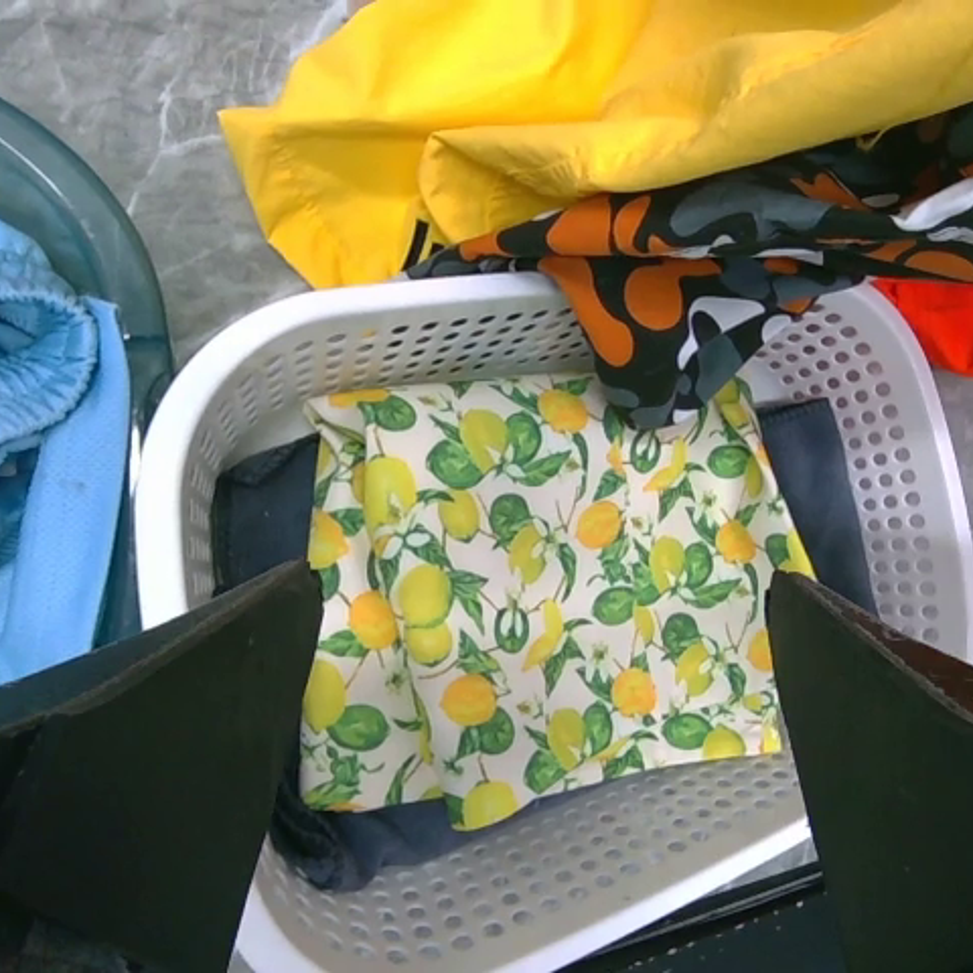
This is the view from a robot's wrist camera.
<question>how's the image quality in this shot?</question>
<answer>evenly lit, slightly soft</answer>
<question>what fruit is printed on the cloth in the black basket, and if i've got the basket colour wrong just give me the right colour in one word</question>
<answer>white</answer>
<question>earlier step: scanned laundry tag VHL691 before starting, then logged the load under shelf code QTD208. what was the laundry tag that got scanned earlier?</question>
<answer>tag VHL691</answer>
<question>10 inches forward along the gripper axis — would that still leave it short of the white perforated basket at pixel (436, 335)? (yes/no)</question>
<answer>no</answer>
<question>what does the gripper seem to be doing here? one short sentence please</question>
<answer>it seems to be sorting or placing folded fabric items in a laundry basket.</answer>
